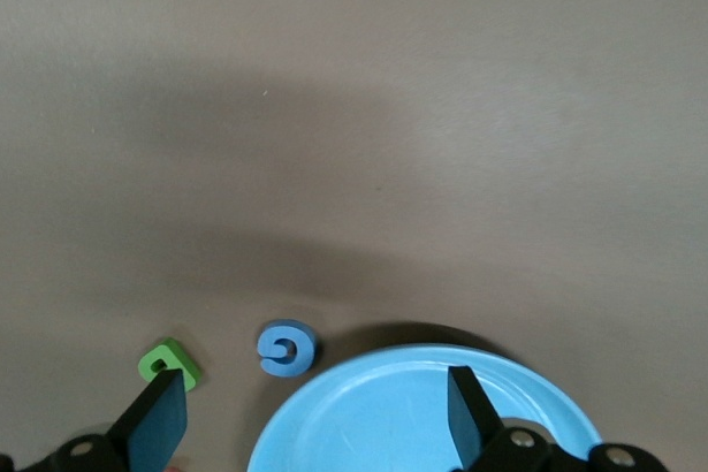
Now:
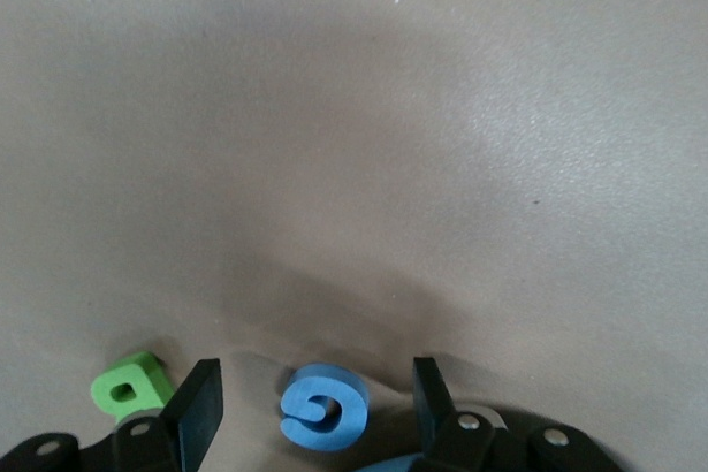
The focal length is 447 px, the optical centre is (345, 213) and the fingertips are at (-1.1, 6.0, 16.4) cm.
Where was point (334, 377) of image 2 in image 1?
[287, 325]
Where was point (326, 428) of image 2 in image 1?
[289, 360]
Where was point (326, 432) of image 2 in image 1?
[290, 363]
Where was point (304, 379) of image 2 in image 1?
[268, 330]
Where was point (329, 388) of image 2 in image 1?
[285, 333]
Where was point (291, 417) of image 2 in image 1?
[266, 357]
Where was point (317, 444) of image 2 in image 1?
[286, 373]
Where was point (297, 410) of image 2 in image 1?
[268, 352]
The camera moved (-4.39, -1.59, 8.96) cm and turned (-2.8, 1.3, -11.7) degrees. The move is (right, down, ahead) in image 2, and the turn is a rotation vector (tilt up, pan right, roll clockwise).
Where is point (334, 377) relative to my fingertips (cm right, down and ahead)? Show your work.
Match in image 1: (287, 325)
Lens distortion: small
Corrected for the turn = (287, 325) rotated by (2.8, -1.3, 11.7) degrees = (258, 288)
Disparity in y = 288 - 377 = -89 px
Pixels from centre = 288 - 213 = 75 px
Depth = (focal length * move down - pixels from centre * move ahead) / disparity = (447 * (-1.59) - 75 * 8.96) / (-89) = (-710.73 - 672) / (-89) = -1382.73 / (-89) = 15.5 cm
Right of the camera = (x - centre x) * depth / focal length = (334 - 345) * 15.5 / 447 = -0.4 cm
Down from the camera = (y - centre y) * depth / focal length = (377 - 213) * 15.5 / 447 = 5.7 cm
From the fingertips = (right, down, depth) - fingertips = (-0.4, 5.7, 15.5) - (-1.1, 6.0, 16.4) = (0.7, -0.3, -0.9) cm
Between the fingers? yes
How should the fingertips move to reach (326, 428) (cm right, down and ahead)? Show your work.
Match in image 1: (289, 360)
Lens distortion: small
Corrected for the turn = (289, 360) rotated by (2.8, -1.3, 11.7) degrees = (253, 322)
Disparity in y = 322 - 428 = -106 px
Pixels from centre = 322 - 213 = 109 px
Depth = (focal length * move down - pixels from centre * move ahead) / disparity = (447 * (-1.59) - 109 * 8.96) / (-106) = (-710.73 - 976.64) / (-106) = -1687.37 / (-106) = 15.9 cm
Right of the camera = (x - centre x) * depth / focal length = (326 - 345) * 15.9 / 447 = -0.7 cm
Down from the camera = (y - centre y) * depth / focal length = (428 - 213) * 15.9 / 447 = 7.6 cm
From the fingertips = (right, down, depth) - fingertips = (-0.7, 7.6, 15.9) - (-1.1, 6.0, 16.4) = (0.4, 1.6, -0.5) cm
Between the fingers? maybe
